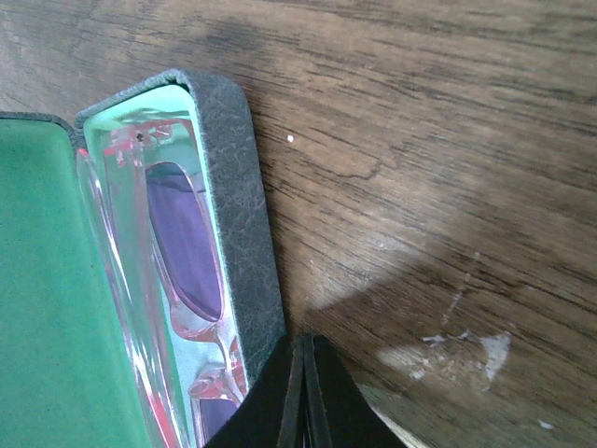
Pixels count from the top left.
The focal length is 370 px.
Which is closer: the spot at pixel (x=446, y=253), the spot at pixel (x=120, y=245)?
spot at pixel (x=446, y=253)
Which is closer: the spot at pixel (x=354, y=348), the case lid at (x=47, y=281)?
spot at pixel (x=354, y=348)
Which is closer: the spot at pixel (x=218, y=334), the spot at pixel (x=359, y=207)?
spot at pixel (x=359, y=207)
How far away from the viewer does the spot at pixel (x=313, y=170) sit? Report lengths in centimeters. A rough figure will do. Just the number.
8
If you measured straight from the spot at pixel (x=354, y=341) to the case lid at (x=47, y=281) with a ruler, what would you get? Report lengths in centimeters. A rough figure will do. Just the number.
10
